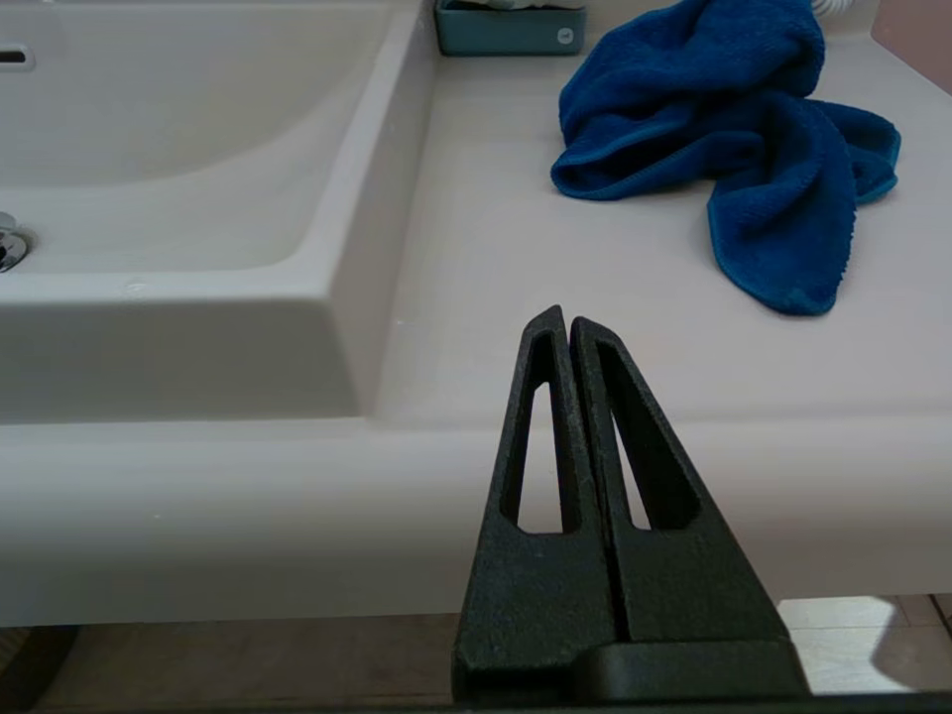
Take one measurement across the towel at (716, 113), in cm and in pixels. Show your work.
True size ≈ 17.8 cm
Opposite edges: (594, 46), (875, 201)
Apparent size = √((875 - 594)² + (201 - 46)²) = 321 px
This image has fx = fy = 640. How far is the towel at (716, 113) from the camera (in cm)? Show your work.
Distance from the camera = focal length × true size / apparent size = 640 × 17.8 / 321 = 35.5 cm
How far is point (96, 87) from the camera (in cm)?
44.3
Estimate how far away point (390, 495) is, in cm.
20.9
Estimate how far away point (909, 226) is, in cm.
32.9
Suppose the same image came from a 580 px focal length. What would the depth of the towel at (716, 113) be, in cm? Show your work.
Distance from the camera = focal length × true size / apparent size = 580 × 17.8 / 321 = 32.2 cm
